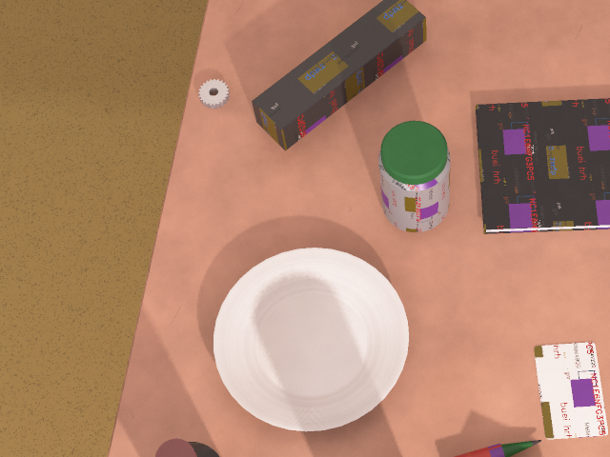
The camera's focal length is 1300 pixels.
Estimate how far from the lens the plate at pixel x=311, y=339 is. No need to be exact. about 1176 millimetres
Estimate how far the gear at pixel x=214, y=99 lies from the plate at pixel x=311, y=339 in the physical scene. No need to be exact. about 274 millimetres
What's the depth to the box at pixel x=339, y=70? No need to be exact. about 1254 millimetres
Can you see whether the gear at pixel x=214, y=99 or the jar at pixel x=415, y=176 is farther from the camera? the gear
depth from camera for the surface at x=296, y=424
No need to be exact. about 1125 millimetres
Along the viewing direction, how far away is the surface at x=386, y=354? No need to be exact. about 1153 millimetres
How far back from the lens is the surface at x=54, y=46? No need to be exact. about 2267 millimetres
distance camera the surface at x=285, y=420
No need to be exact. about 1129 millimetres
